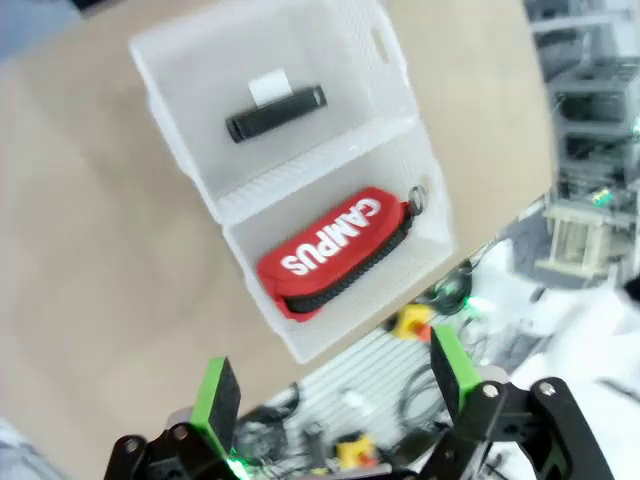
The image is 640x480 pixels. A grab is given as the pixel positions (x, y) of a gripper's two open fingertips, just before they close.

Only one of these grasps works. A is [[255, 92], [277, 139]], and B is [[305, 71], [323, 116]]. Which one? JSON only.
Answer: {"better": "A", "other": "off_balance"}

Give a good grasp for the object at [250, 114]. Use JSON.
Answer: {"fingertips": [[269, 92], [284, 131]]}

